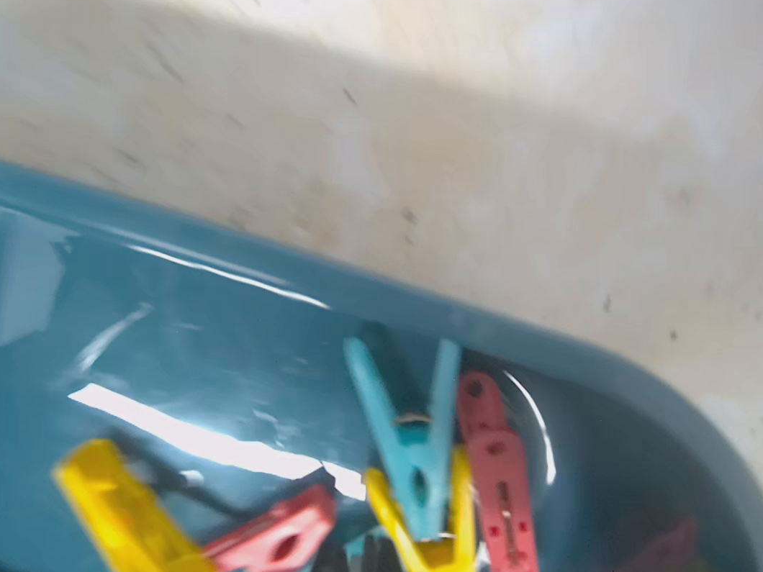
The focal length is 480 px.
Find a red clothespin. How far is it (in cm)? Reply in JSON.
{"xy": [492, 441], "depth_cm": 13.1}
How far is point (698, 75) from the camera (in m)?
0.126
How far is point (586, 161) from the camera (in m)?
0.131
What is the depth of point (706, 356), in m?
0.136
